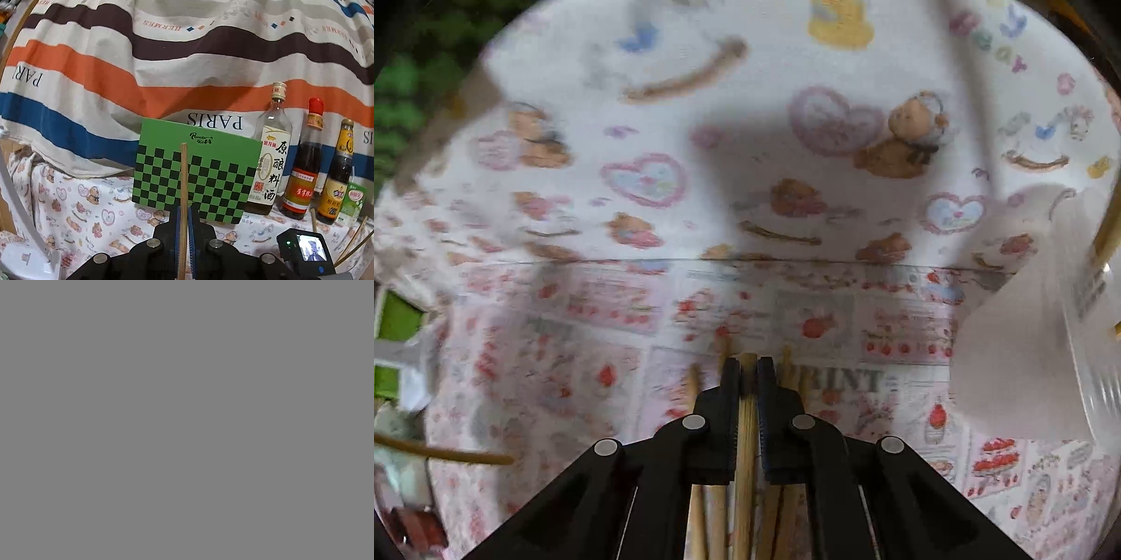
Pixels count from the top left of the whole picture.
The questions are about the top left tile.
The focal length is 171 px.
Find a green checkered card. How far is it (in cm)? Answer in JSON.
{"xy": [210, 158], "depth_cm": 23.2}
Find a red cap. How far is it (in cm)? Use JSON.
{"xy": [316, 106], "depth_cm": 25.6}
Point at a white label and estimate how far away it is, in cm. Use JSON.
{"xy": [269, 158], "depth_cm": 27.4}
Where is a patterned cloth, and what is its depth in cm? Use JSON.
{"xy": [93, 213], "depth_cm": 29.9}
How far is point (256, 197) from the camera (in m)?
0.289
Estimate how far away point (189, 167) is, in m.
0.238
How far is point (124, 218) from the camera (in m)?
0.283
